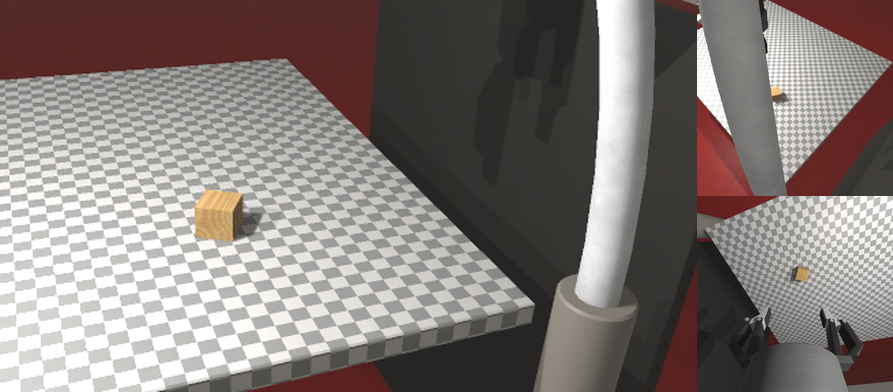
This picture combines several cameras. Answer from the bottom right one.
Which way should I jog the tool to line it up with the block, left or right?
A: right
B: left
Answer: A
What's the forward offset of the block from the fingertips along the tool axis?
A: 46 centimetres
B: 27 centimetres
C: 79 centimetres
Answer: B
